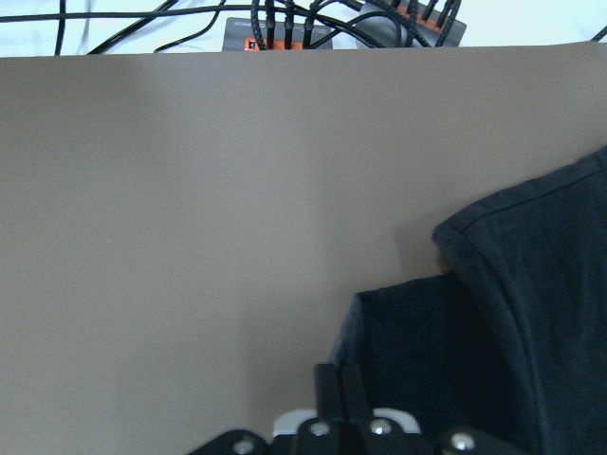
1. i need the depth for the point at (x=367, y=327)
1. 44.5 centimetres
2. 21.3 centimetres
2.
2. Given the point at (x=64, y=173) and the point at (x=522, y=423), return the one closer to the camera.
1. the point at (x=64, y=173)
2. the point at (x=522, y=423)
2.
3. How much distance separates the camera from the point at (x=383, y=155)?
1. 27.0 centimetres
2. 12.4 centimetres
1.
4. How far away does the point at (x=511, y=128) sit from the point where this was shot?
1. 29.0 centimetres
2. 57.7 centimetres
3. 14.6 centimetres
1.
